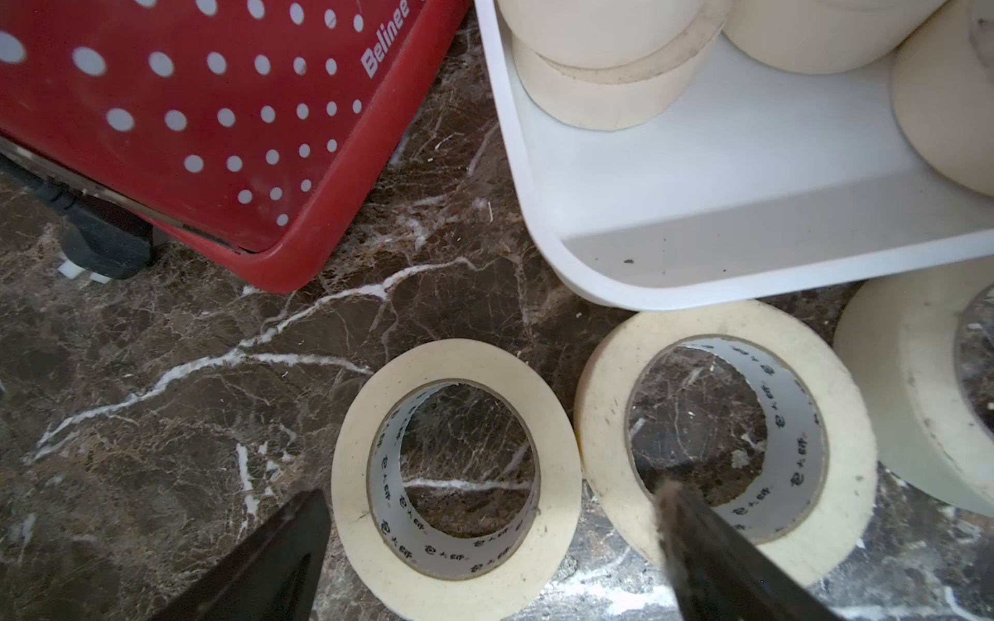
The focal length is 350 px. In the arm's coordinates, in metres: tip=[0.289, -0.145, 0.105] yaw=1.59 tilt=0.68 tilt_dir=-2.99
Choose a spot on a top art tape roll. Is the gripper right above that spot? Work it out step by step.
Top art tape roll: at (433, 574)
Spot straight below the gripper: (513, 447)
Offset right in the picture ≈ -0.034 m
Offset up in the picture ≈ -0.044 m
Picture right, in the arm's axes = (cos(yaw), sin(yaw)) = (cos(1.59), sin(1.59)) = (-0.019, 1.000)
Picture up, in the arm's axes = (-sin(yaw), cos(yaw)) = (-1.000, -0.019)
Move = offset right × picture right + offset up × picture up = -0.034 × (-0.019, 1.000) + (-0.044) × (-1.000, -0.019) = (0.045, -0.033) m
New position = tip + move = (0.289, -0.145) + (0.045, -0.033) = (0.334, -0.178) m
Length of the move = √(0.045² + (-0.033)²) = 0.056 m
Lined up (within 0.02 m)? 0.056 ≥ 0.02, so no
